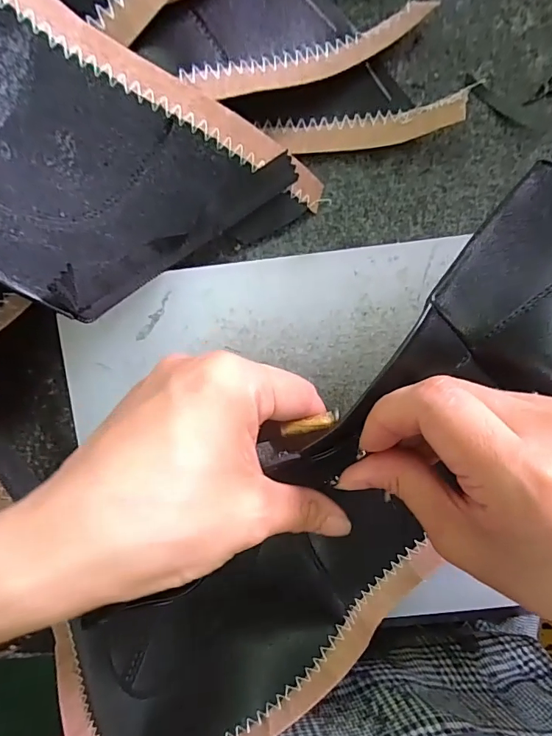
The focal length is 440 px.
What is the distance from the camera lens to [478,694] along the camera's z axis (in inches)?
8.68

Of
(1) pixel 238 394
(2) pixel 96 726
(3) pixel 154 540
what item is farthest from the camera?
(2) pixel 96 726

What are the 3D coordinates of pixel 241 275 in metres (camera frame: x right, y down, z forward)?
(-0.016, -0.041, 0.243)

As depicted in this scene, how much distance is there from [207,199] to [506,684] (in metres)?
0.33

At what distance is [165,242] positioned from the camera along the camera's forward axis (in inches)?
9.64

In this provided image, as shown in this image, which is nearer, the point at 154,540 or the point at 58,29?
the point at 154,540

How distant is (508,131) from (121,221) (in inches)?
8.27

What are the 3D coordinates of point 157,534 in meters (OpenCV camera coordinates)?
(-0.034, 0.050, 0.122)

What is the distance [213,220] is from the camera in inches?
9.90

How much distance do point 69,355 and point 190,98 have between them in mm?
136

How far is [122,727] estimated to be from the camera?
0.684ft

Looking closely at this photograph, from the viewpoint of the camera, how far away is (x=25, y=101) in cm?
22.1

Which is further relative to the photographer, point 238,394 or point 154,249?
point 154,249

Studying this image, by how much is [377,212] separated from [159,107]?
0.386ft

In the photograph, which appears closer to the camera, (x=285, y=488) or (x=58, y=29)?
(x=285, y=488)

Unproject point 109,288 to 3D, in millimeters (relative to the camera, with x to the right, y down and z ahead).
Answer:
(-76, -32, 225)

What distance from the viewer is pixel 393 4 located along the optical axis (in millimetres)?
279

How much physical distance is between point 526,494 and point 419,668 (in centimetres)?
20.0

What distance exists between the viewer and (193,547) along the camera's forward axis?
0.424 ft

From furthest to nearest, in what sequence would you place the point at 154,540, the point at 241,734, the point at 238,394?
the point at 241,734
the point at 238,394
the point at 154,540

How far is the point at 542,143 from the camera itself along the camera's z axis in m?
0.26

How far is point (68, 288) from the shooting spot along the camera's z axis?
0.20 m

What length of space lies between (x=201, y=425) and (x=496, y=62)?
0.859 feet
